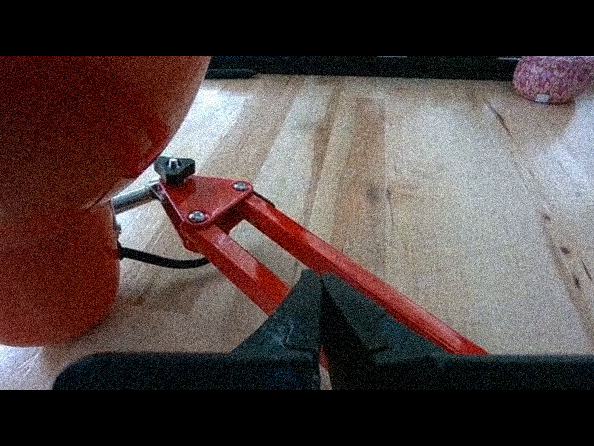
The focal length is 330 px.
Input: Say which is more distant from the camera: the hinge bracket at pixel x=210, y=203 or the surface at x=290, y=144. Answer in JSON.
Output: {"result": "surface at x=290, y=144"}
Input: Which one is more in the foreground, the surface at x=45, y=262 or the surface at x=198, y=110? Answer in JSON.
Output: {"result": "surface at x=45, y=262"}
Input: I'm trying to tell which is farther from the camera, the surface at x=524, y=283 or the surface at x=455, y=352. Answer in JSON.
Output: {"result": "surface at x=524, y=283"}
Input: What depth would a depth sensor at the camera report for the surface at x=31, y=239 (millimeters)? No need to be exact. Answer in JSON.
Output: {"result_mm": 95}
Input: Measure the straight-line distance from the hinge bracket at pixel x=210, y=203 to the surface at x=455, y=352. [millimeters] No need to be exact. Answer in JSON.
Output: {"result_mm": 109}
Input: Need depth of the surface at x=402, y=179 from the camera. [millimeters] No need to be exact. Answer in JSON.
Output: {"result_mm": 204}
